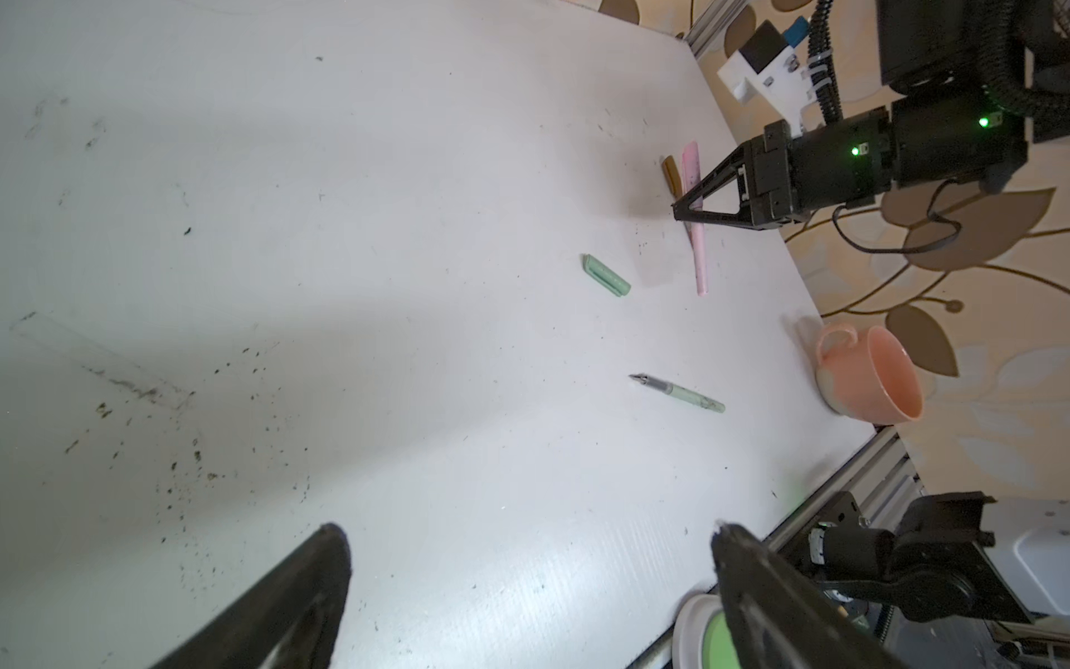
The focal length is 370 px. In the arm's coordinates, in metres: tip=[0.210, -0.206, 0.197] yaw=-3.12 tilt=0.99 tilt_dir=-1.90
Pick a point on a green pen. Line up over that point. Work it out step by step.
Green pen: at (670, 388)
Spot straight below the gripper: (398, 532)
Offset right in the image ~ 0.252 m
Offset up in the image ~ 0.120 m
Image right, in the arm's axes = (cos(yaw), sin(yaw)) = (cos(-3.12), sin(-3.12)) = (-1.000, -0.022)
Image up, in the arm's axes = (-sin(yaw), cos(yaw)) = (0.022, -1.000)
Move = offset right * image right + offset up * image up = 0.252 * (-1.000, -0.022) + 0.120 * (0.022, -1.000) = (-0.249, -0.126) m
New position = tip + move = (0.210, -0.206) + (-0.249, -0.126) = (-0.039, -0.332) m
Length of the move = sqrt((-0.249)**2 + (-0.126)**2) = 0.279 m
Lined up before moving (within 0.02 m)? 0.279 >= 0.02, so no
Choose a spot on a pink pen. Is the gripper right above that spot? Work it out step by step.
Pink pen: at (700, 254)
Spot straight below the gripper: (398, 532)
Offset right in the image ~ 0.282 m
Offset up in the image ~ 0.259 m
Image right, in the arm's axes = (cos(yaw), sin(yaw)) = (cos(-3.12), sin(-3.12)) = (-1.000, -0.022)
Image up, in the arm's axes = (-sin(yaw), cos(yaw)) = (0.022, -1.000)
Move = offset right * image right + offset up * image up = 0.282 * (-1.000, -0.022) + 0.259 * (0.022, -1.000) = (-0.276, -0.265) m
New position = tip + move = (0.210, -0.206) + (-0.276, -0.265) = (-0.066, -0.471) m
Length of the move = sqrt((-0.276)**2 + (-0.265)**2) = 0.383 m
Lined up (within 0.02 m)? 0.383 >= 0.02, so no
